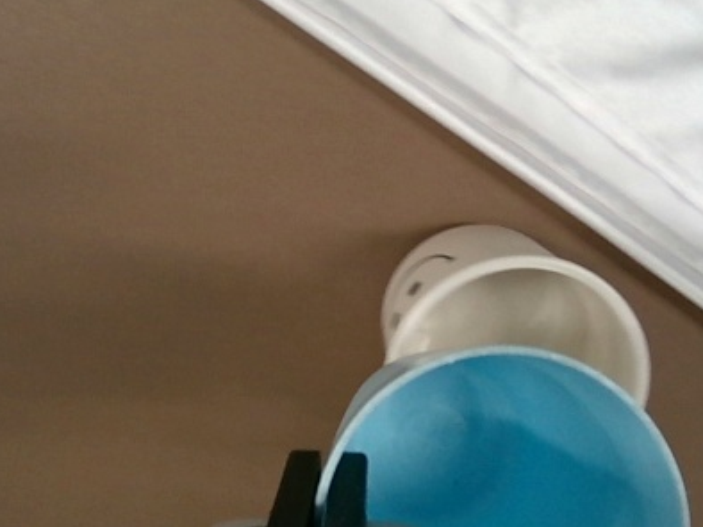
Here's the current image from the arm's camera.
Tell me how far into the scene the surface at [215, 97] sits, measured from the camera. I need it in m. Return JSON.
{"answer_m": 0.300}
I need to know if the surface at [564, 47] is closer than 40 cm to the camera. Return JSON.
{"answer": true}
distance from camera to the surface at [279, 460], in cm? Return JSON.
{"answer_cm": 33.8}
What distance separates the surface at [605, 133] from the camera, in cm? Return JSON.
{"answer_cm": 29.9}
